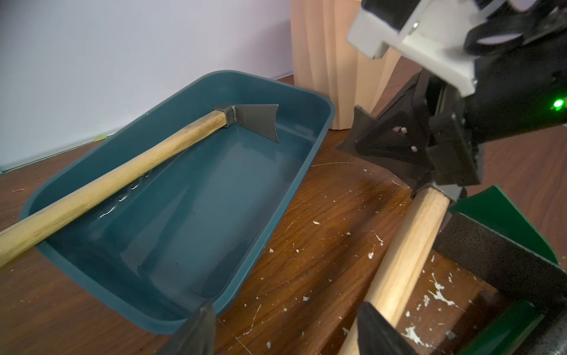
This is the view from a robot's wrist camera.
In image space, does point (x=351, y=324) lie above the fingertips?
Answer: No.
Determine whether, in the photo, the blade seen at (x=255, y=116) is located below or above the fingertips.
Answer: The blade seen at (x=255, y=116) appears above the fingertips in the photo.
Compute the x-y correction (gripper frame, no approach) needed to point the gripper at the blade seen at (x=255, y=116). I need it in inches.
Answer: It's 2.0 inches to the left and 1.6 inches up.
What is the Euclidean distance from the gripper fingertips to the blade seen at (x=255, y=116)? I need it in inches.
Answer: My estimate: 12.6 inches.
